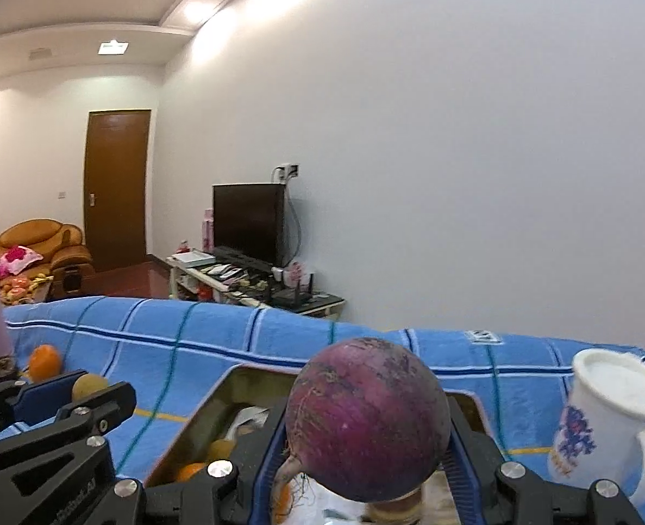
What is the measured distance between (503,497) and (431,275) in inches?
51.10

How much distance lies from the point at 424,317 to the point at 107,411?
4.365ft

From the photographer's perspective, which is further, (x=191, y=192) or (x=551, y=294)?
(x=191, y=192)

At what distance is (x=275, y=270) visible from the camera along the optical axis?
5.480 feet

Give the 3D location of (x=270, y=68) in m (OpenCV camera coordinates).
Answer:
(-0.383, -1.320, 1.975)

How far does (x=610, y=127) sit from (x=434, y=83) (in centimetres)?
71.6

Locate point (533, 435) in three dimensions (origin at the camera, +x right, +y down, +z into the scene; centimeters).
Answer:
(18.6, 14.7, 22.2)

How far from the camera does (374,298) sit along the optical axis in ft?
4.96

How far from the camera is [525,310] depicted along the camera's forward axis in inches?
40.00

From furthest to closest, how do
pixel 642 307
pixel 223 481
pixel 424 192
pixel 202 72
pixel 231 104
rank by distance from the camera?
1. pixel 202 72
2. pixel 231 104
3. pixel 424 192
4. pixel 642 307
5. pixel 223 481

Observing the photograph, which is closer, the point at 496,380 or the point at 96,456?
the point at 96,456

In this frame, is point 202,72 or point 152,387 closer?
point 152,387

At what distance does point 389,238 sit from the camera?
4.682 feet

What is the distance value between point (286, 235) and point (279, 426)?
1.81 metres

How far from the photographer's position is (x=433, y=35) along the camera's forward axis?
115.8 centimetres

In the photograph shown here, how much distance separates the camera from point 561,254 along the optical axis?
2.986ft

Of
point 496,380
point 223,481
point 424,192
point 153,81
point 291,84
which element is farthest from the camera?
point 153,81

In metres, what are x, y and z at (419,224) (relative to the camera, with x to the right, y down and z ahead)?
(0.390, -0.162, 1.316)

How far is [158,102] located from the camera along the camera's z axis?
3.84 metres

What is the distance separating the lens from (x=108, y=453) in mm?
79

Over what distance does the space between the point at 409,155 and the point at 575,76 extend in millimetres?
764

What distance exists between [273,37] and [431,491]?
2528 millimetres

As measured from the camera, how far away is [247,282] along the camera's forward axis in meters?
1.75
